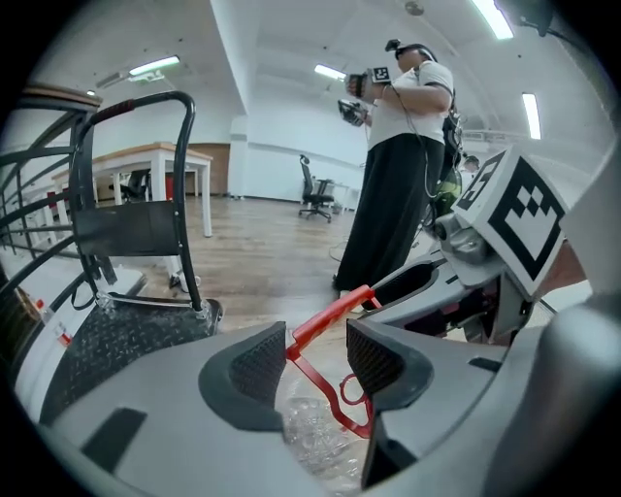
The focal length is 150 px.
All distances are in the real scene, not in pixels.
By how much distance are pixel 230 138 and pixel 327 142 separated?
2507 mm

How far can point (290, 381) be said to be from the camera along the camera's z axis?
417mm

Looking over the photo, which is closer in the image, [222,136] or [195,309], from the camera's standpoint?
[195,309]

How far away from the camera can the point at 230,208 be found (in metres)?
2.411

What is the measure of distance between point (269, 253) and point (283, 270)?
10.39 inches

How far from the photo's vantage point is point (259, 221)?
6.436ft

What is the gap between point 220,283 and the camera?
768 mm

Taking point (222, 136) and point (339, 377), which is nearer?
point (339, 377)

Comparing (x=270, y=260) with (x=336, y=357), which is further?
(x=270, y=260)

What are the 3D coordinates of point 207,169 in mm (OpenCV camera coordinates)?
(-933, -689, 1014)

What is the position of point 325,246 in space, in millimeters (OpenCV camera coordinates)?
(116, -28, 1577)

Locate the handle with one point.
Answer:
(330,315)

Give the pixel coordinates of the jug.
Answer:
[310,432]

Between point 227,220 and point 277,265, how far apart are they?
1.247 m

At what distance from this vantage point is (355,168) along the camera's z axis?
4.039 meters

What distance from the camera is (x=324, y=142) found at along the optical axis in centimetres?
343.8

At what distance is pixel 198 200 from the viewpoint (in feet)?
9.019

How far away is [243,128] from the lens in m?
2.675

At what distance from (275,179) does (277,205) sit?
910mm
